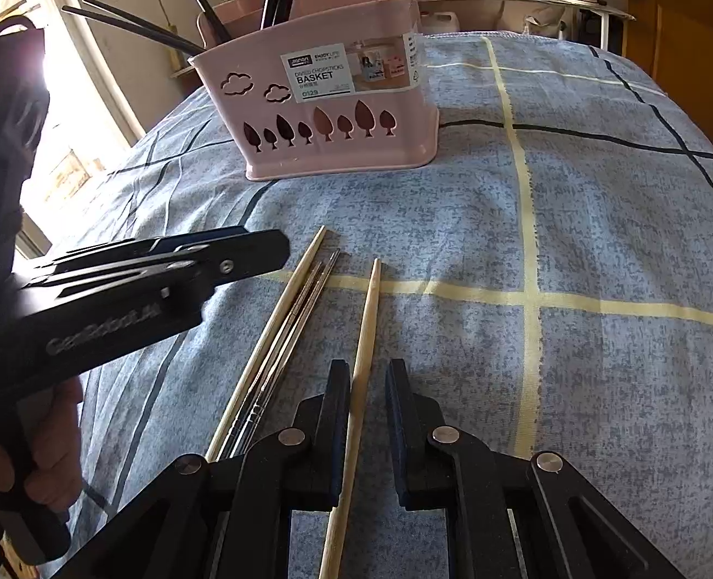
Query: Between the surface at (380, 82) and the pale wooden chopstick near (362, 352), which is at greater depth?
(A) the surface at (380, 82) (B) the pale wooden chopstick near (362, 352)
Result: (A)
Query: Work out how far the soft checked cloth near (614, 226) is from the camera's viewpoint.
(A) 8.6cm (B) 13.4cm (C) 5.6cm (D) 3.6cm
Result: (B)
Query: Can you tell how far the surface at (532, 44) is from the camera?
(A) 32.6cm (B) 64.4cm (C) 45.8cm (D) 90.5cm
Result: (A)
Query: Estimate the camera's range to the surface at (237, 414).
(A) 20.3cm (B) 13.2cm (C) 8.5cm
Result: (B)
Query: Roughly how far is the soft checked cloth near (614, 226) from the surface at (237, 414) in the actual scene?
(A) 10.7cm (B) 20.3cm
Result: (B)
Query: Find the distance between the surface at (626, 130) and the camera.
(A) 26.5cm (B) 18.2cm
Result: (B)
